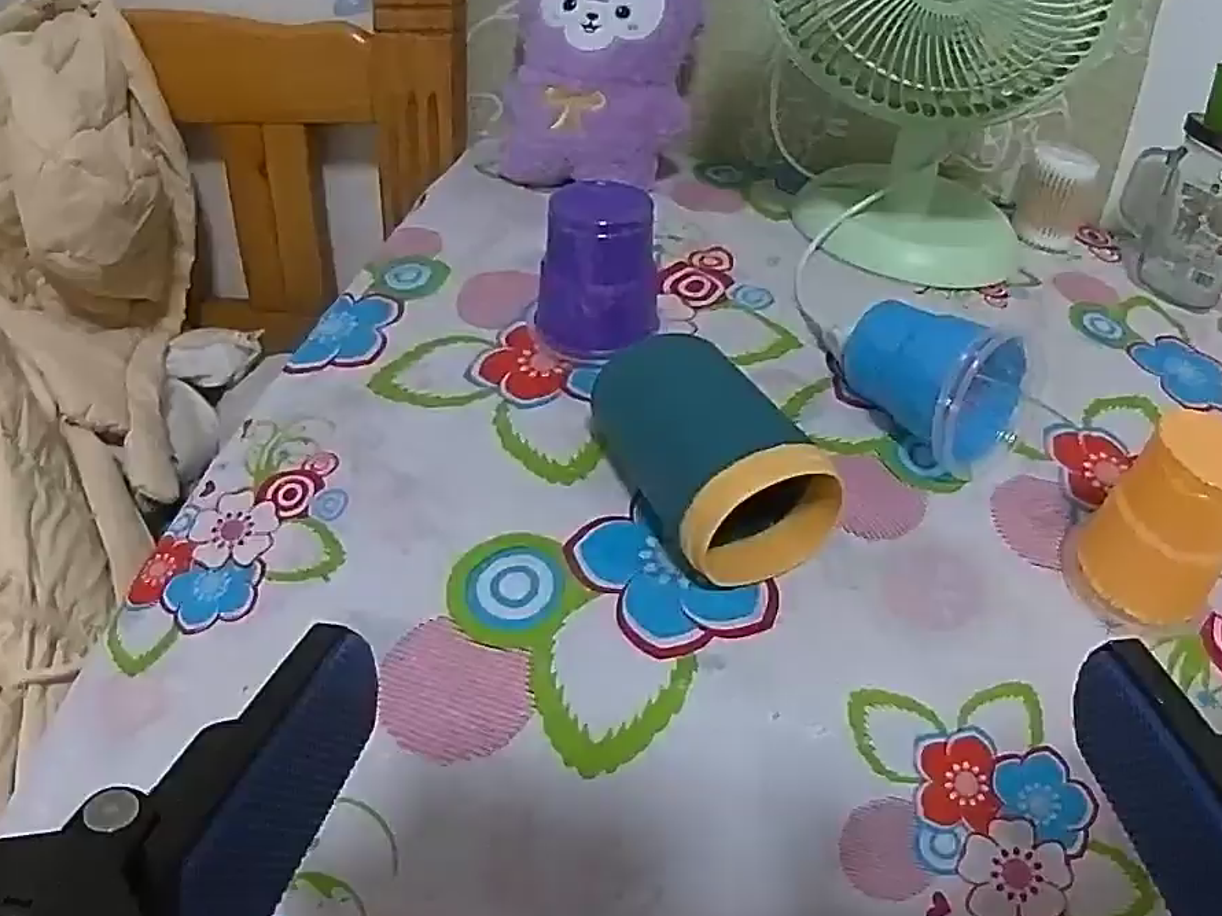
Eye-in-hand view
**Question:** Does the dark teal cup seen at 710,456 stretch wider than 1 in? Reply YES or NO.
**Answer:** YES

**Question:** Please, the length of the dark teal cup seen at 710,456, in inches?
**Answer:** approx. 4.5 in

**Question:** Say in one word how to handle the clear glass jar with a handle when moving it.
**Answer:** Carefully

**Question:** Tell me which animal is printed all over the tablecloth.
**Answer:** The tablecloth is printed with flowers, leaves and circles, not animals.

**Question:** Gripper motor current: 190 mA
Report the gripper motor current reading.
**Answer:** The gripper motor current is 190 mA.

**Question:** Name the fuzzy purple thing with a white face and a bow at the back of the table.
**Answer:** A stuffed toy

